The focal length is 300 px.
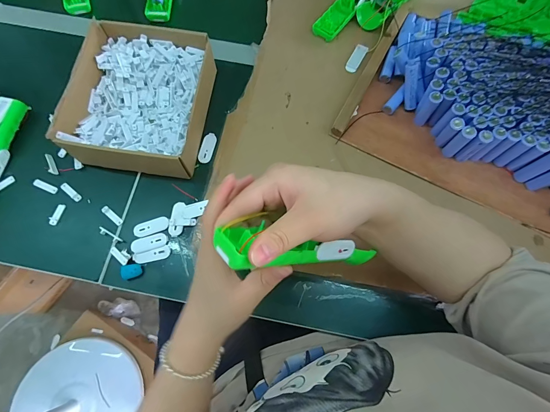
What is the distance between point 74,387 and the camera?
904 millimetres

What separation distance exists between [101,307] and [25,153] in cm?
74.8

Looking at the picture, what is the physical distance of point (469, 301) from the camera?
1.020 ft

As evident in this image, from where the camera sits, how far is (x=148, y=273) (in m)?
0.42

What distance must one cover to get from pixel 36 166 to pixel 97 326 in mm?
739

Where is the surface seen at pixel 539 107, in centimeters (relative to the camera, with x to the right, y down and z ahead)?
(35.2, -13.2, 40.4)

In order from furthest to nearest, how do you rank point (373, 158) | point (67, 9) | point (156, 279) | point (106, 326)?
point (106, 326)
point (67, 9)
point (373, 158)
point (156, 279)

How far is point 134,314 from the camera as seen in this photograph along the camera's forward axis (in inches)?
41.98

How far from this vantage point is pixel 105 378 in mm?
916

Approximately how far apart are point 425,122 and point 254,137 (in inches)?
10.43

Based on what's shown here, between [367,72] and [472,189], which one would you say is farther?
[367,72]

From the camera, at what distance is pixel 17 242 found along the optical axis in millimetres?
423

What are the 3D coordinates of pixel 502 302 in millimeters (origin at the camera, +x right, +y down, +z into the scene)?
(201, 86, 269)

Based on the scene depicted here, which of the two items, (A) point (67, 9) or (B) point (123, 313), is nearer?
(A) point (67, 9)

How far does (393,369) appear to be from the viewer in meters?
0.27

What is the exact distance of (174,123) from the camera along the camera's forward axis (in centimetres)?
46.2

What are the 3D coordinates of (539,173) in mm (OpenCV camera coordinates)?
(361, -45, 415)

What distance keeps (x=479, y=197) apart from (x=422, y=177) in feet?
0.28

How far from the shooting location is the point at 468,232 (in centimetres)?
29.9

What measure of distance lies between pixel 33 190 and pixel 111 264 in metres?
0.17

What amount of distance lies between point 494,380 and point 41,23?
0.83 metres

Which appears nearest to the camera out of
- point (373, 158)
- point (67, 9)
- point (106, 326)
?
point (373, 158)
